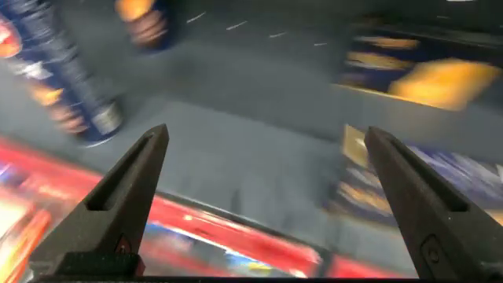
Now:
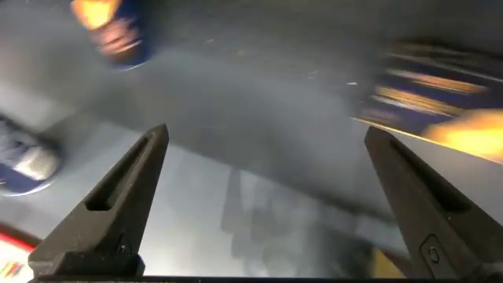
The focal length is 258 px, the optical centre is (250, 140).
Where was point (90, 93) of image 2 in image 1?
[127, 71]
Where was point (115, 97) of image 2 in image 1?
[147, 73]
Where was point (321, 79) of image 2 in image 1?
[307, 55]
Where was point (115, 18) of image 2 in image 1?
[151, 10]
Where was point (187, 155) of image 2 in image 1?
[206, 109]
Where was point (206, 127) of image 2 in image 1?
[219, 91]
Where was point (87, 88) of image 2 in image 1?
[124, 68]
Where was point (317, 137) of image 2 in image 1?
[306, 95]
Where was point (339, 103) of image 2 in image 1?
[323, 71]
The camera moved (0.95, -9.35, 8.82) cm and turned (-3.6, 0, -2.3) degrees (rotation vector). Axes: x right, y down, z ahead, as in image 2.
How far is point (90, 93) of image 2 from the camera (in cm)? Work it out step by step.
Match in image 1: (127, 71)
Lens distortion: small
With the camera's turn undone = (127, 71) rotated by (3.6, 0, 2.3) degrees = (128, 48)
Shift in y = 48 − 93 = -45 px
Pixels from centre = 48 − 140 = -92 px
Depth = (focal length × move down − pixels from centre × move ahead) ÷ shift = (258 × (-9.35) − (-92) × 8.82) ÷ (-45) = (-2412.3 − (-811.44)) ÷ (-45) = -1600.86 ÷ (-45) = 35.6 cm
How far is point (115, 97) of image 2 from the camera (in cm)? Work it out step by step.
Match in image 1: (147, 73)
Lens distortion: small
With the camera's turn undone = (147, 73) rotated by (3.6, 0, 2.3) degrees = (148, 51)
Shift in y = 51 − 97 = -46 px
Pixels from centre = 51 − 140 = -89 px
Depth = (focal length × move down − pixels from centre × move ahead) ÷ shift = (258 × (-9.35) − (-89) × 8.82) ÷ (-46) = (-2412.3 − (-784.98)) ÷ (-46) = -1627.32 ÷ (-46) = 35.4 cm
